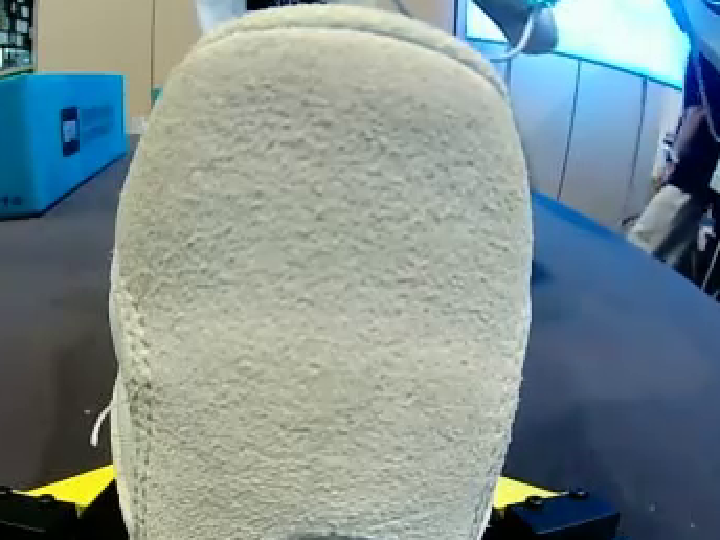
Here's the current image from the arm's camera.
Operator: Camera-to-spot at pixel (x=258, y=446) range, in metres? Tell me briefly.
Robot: 0.05 m, roughly.
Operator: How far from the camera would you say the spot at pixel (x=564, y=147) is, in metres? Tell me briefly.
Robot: 2.33 m from the camera.
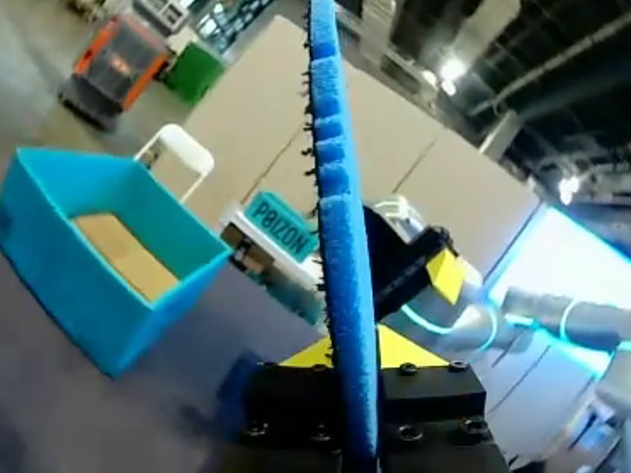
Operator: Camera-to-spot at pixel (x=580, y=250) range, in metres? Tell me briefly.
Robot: 1.67 m, roughly.
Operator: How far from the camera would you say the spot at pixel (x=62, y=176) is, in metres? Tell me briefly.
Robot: 0.49 m from the camera.
